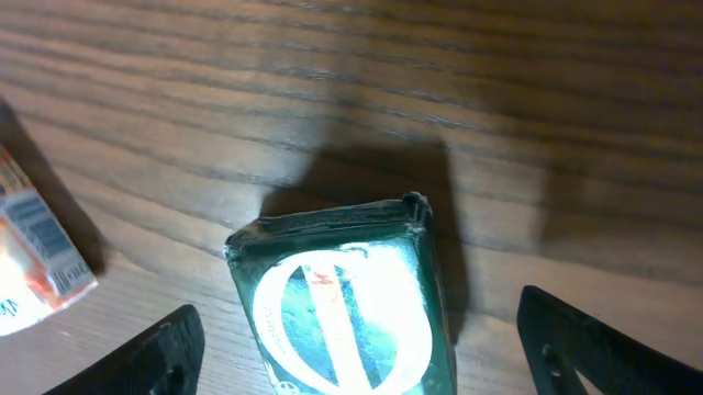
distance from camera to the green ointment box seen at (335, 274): 98 millimeters
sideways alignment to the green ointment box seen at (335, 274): 3 millimeters to the left
